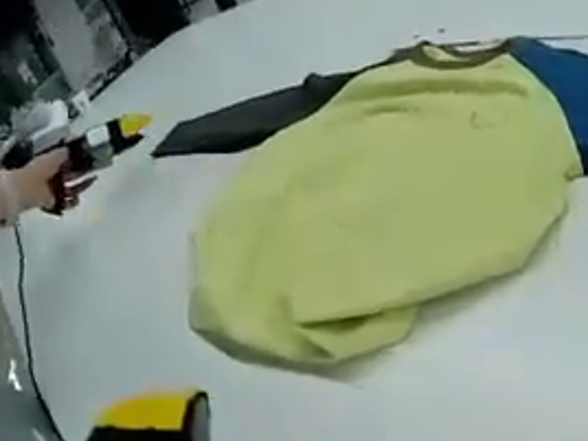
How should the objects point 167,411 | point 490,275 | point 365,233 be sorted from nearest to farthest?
point 167,411 → point 490,275 → point 365,233

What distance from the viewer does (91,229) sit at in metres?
0.67

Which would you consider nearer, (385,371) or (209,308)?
(385,371)

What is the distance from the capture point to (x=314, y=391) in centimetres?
26.4

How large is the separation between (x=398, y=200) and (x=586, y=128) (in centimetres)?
14.9

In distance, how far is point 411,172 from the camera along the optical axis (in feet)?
1.10

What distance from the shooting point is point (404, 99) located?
41.9 cm

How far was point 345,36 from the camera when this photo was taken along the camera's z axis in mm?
663

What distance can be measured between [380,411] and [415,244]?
104 mm

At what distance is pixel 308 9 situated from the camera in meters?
0.92

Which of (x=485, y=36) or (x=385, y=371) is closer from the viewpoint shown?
(x=385, y=371)

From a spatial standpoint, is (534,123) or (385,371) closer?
(385,371)

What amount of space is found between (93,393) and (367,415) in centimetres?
28.9

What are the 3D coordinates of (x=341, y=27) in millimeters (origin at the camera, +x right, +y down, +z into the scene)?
(62, -312, 707)

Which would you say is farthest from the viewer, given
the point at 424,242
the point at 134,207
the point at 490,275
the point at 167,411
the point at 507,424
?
the point at 134,207

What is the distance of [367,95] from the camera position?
1.504ft

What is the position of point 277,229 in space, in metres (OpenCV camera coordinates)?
(-0.013, 0.007, 0.360)

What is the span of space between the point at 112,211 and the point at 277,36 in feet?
1.52

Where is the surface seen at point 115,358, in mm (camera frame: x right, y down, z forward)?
(-179, 127, 405)

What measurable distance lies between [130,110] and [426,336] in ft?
3.36

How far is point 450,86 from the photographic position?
0.39 m

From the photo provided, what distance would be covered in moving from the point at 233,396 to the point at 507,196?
22.4 cm

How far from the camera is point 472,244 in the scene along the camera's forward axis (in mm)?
251
